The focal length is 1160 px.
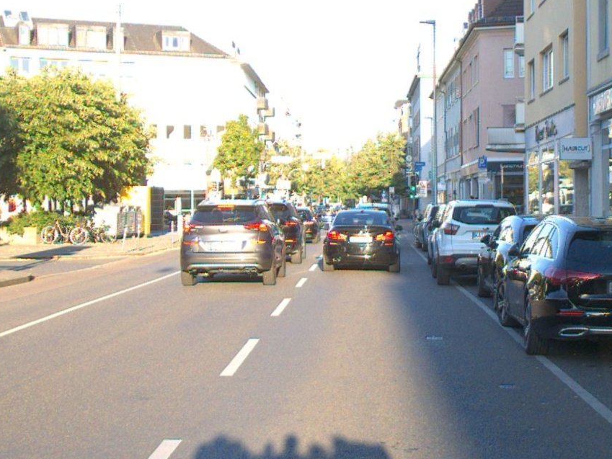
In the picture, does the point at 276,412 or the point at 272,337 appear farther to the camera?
the point at 272,337

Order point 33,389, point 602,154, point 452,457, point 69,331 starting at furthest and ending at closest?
point 602,154, point 69,331, point 33,389, point 452,457

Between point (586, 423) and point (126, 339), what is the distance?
731 cm

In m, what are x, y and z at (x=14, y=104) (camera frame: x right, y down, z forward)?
(-11.89, -4.86, 48.48)

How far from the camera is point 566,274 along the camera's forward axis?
38.5ft

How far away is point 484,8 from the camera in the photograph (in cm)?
6805

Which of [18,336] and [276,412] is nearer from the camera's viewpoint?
[276,412]

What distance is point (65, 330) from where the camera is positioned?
50.3ft

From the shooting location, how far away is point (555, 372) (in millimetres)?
11091

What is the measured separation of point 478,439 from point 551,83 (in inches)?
1419

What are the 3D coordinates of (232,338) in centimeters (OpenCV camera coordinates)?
(-87, 123, 1405)

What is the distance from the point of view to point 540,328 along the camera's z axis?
39.9 feet

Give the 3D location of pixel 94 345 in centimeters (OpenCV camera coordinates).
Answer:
(-240, 126, 1348)

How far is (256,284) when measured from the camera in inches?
921

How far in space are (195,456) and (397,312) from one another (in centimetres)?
1023

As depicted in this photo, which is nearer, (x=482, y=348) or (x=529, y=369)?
(x=529, y=369)

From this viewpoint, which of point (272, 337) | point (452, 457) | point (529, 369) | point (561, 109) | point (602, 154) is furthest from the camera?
point (561, 109)

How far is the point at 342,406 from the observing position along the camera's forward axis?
363 inches

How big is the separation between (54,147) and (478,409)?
40998mm

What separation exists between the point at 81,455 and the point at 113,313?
405 inches

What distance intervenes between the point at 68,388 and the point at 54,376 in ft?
2.46

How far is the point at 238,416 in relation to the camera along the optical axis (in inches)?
347

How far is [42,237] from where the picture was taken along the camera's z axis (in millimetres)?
48456
